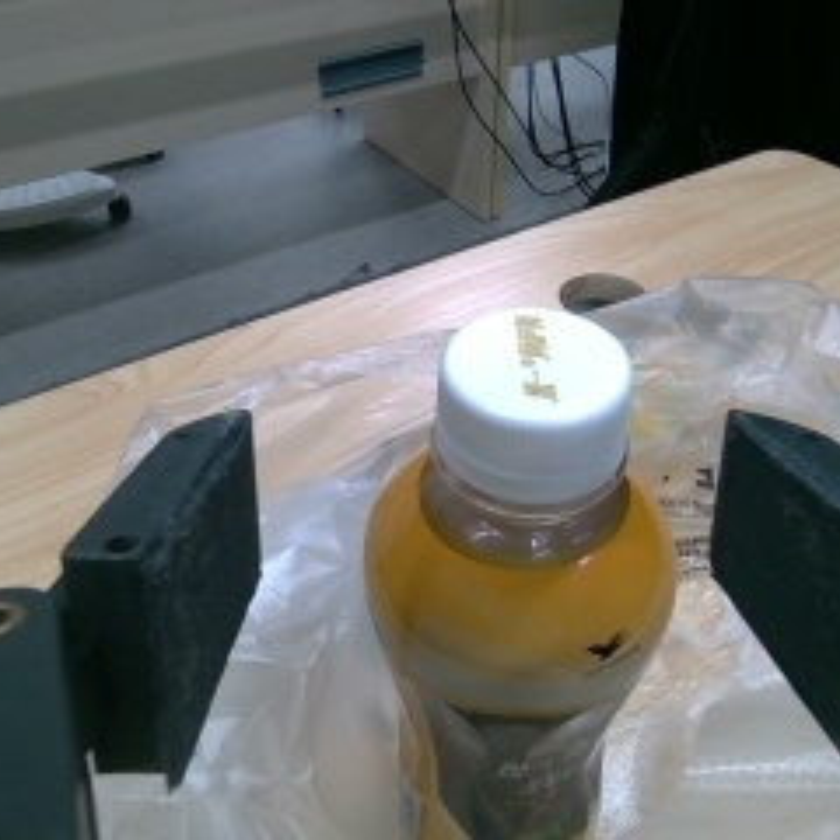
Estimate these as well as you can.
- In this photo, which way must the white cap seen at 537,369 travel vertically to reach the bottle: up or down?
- Down.
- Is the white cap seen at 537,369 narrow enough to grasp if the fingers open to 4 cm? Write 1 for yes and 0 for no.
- 1
